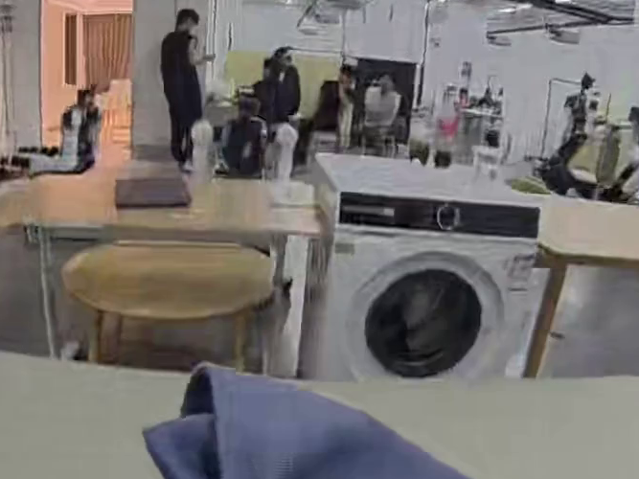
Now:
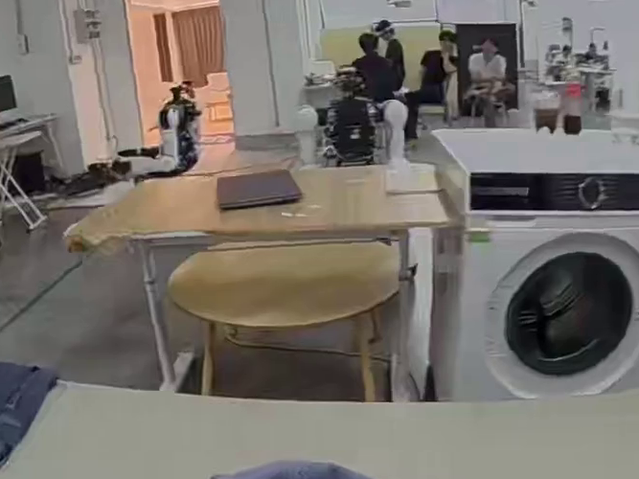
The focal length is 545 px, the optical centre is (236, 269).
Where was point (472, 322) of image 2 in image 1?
[335, 325]
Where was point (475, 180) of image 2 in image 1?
[346, 198]
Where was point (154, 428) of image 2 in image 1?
[57, 390]
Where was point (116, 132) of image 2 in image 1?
[16, 129]
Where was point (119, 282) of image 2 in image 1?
[8, 274]
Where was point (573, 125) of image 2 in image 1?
[444, 159]
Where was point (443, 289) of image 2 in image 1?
[313, 301]
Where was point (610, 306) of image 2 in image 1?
[464, 321]
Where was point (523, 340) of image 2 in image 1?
[386, 348]
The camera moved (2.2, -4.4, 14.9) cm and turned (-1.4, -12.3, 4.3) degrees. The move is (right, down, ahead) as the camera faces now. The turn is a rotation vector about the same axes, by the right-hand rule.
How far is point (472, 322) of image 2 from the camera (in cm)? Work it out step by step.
In image 1: (335, 325)
Lens distortion: too large to triangulate
Depth ≈ 122.3 cm
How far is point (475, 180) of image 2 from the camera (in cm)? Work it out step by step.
In image 1: (346, 198)
Lens distortion: too large to triangulate
Depth ≈ 109.6 cm
